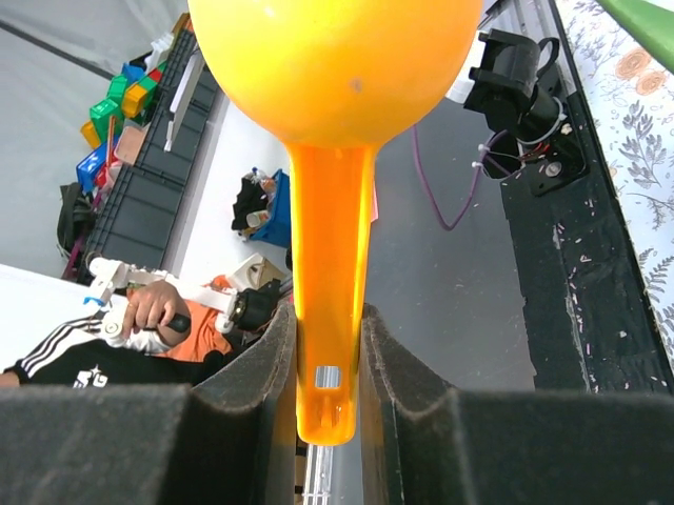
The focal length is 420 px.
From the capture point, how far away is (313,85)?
7.9 cm

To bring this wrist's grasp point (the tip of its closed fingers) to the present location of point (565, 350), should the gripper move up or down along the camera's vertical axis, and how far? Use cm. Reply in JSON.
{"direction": "down", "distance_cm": 7.8}

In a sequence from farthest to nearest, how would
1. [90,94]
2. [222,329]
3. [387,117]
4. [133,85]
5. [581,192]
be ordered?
[90,94]
[133,85]
[222,329]
[581,192]
[387,117]

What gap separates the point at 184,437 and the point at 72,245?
7.681ft

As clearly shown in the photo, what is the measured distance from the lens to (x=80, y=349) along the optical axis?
1.15m

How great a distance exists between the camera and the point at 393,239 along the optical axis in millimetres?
756

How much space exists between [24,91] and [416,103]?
3131 mm

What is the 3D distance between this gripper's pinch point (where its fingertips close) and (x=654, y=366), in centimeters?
35.4

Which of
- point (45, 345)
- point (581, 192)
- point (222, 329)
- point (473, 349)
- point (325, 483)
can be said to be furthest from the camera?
point (45, 345)

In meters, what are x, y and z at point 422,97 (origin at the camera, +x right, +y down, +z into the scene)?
(0.018, -0.034, 0.088)

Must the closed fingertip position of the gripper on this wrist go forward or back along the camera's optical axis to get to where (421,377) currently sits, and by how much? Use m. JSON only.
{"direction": "back", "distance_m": 0.068}

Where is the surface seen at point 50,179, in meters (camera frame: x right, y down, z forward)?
(-1.616, -0.438, 2.301)

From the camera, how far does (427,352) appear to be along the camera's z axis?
59.0 centimetres

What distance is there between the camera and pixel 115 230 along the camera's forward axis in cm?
206.2

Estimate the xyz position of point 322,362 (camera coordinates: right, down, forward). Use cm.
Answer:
(-0.5, 3.4, 13.2)

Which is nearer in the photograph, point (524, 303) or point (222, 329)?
point (524, 303)

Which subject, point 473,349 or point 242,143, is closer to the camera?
point 473,349

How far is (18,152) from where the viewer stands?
2.27 metres

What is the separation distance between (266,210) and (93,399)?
242.0 cm

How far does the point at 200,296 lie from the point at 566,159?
837mm

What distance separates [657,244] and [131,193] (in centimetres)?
229.5

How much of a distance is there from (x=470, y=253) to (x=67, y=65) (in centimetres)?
304.2

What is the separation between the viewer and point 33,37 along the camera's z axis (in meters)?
2.56

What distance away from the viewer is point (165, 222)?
2.22 metres

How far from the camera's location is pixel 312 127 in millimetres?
88

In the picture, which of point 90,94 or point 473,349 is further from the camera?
point 90,94

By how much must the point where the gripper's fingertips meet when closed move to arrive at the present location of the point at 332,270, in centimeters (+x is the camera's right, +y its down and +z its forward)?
(0.0, -1.5, -3.1)
